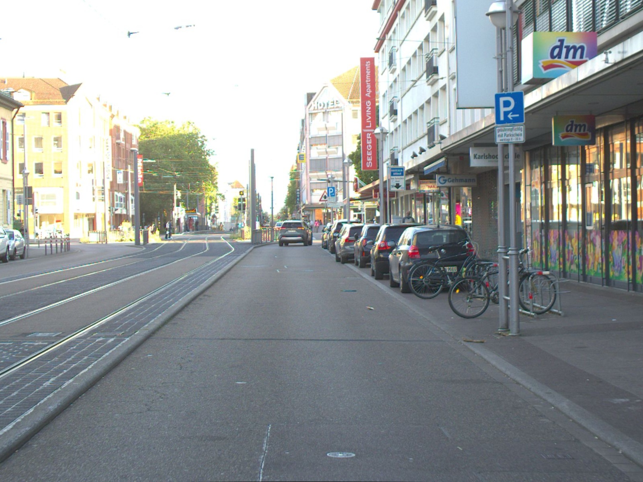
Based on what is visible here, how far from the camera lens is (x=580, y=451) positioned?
31.6 ft

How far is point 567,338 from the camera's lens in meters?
17.7

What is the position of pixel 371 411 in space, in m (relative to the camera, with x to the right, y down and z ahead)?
(0.42, 1.41, 11.49)

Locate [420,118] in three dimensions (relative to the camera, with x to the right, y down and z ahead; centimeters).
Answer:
(514, -635, 7170)

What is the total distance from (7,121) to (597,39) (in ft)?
189

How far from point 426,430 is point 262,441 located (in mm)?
1414

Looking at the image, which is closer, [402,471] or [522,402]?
[402,471]

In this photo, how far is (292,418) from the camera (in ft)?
36.5

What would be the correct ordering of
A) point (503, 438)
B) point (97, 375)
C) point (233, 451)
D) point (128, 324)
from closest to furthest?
1. point (233, 451)
2. point (503, 438)
3. point (97, 375)
4. point (128, 324)

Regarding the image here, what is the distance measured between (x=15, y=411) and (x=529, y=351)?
7.53 metres

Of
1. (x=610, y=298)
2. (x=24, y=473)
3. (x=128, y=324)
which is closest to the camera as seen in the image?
(x=24, y=473)

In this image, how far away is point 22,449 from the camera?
894 cm

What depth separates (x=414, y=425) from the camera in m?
10.7

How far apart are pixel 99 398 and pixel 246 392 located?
1358 mm

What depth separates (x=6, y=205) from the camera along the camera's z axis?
7777 centimetres

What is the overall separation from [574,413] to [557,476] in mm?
2685

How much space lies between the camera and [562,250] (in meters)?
33.6

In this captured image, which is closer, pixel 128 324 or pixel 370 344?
pixel 370 344

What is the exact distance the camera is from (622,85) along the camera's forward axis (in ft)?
68.7

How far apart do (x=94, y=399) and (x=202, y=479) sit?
3796 millimetres

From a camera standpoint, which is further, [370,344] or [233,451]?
[370,344]

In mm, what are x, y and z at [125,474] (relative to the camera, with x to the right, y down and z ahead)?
(-1206, 1432, 8468)

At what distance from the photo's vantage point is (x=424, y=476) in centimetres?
853
